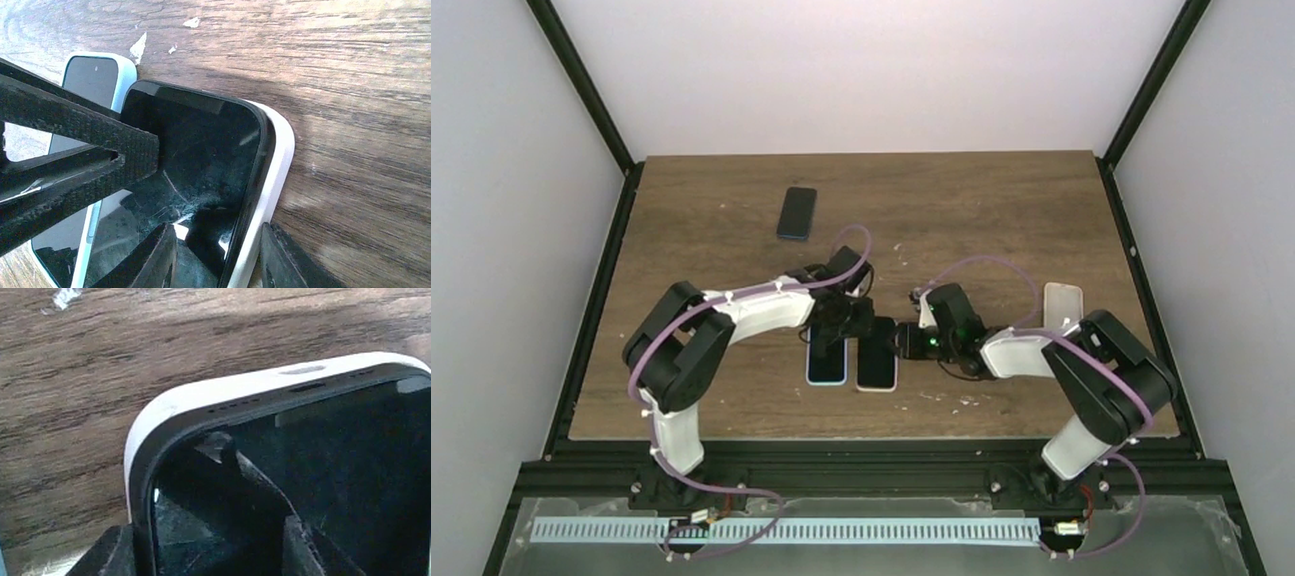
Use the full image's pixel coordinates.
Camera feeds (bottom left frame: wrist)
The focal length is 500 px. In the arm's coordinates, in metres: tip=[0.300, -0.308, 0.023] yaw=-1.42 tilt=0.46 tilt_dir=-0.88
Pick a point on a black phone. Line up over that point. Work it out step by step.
Black phone: at (331, 455)
Where the gripper would land: (212, 553)
Offset right in the image ≈ 0.025 m
Offset up in the image ≈ 0.017 m
Image right, in the arm's axes = (cos(yaw), sin(yaw)) = (cos(-1.42), sin(-1.42)) = (0.150, -0.989)
Image up, in the arm's axes = (-sin(yaw), cos(yaw)) = (0.989, 0.150)
Move = offset right × image right + offset up × image up = 0.025 × (0.150, -0.989) + 0.017 × (0.989, 0.150) = (0.021, -0.022) m
New position = tip + move = (0.300, -0.308) + (0.021, -0.022) = (0.321, -0.330) m
Length of the move = √(0.021² + (-0.022)²) = 0.030 m
Lined up before moving (within 0.02 m)? 0.030 ≥ 0.02, so no
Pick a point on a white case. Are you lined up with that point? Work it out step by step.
White case: at (179, 406)
Where the gripper would land: (212, 553)
Offset right in the image ≈ -0.005 m
Offset up in the image ≈ 0.029 m
Image right, in the arm's axes = (cos(yaw), sin(yaw)) = (cos(-1.42), sin(-1.42)) = (0.150, -0.989)
Image up, in the arm's axes = (-sin(yaw), cos(yaw)) = (0.989, 0.150)
Move = offset right × image right + offset up × image up = -0.005 × (0.150, -0.989) + 0.029 × (0.989, 0.150) = (0.028, 0.009) m
New position = tip + move = (0.300, -0.308) + (0.028, 0.009) = (0.328, -0.299) m
Length of the move = √(0.028² + 0.009²) = 0.029 m
Lined up (within 0.02 m)? 0.029 ≥ 0.02, so no
